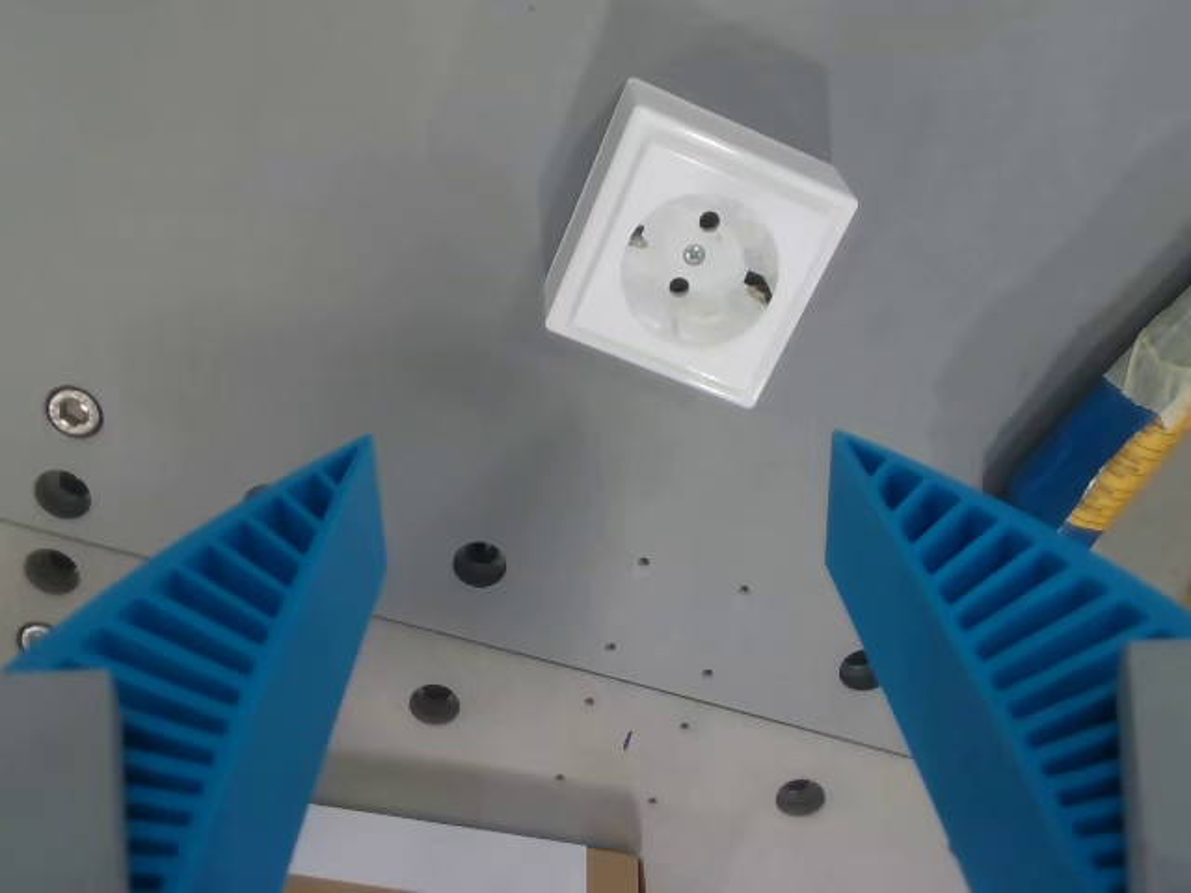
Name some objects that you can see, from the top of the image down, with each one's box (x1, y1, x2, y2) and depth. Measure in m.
white power socket: [545, 80, 858, 406], 0.300 m
blue and yellow object: [1005, 290, 1191, 545], 0.326 m
metal screw: [47, 387, 102, 437], 0.357 m
metal screw: [17, 621, 52, 651], 0.395 m

